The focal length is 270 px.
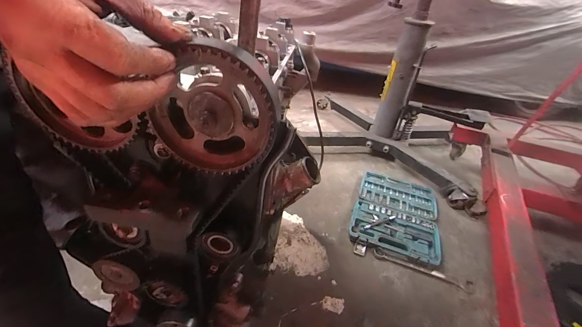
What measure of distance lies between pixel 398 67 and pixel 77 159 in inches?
44.56

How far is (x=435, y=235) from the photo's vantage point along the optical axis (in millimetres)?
906

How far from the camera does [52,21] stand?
0.478ft

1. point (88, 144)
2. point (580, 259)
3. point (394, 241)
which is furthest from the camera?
point (580, 259)

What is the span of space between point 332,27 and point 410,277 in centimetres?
147.2

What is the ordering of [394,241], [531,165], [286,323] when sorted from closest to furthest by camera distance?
[286,323]
[394,241]
[531,165]

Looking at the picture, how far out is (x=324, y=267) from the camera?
786 millimetres

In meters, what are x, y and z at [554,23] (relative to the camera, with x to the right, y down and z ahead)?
(1.806, -0.960, 1.871)

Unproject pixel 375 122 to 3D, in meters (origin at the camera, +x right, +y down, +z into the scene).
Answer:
(0.422, -0.206, 1.364)

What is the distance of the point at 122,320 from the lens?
43.5 centimetres

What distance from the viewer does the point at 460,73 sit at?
73.67 inches

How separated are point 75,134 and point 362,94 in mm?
1775

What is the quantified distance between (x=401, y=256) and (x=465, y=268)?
21.8cm

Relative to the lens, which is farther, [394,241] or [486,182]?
[486,182]

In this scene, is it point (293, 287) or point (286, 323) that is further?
point (293, 287)

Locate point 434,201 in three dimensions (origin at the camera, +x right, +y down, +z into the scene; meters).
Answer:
(0.567, 0.149, 1.076)

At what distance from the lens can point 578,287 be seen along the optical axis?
2.809ft

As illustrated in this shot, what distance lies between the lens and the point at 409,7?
1.449 meters

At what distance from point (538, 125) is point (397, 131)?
1.607 m

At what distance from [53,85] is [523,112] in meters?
2.714

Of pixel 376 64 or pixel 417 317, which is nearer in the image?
pixel 417 317

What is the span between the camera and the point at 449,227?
3.301ft

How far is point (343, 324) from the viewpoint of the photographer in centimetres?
66.3
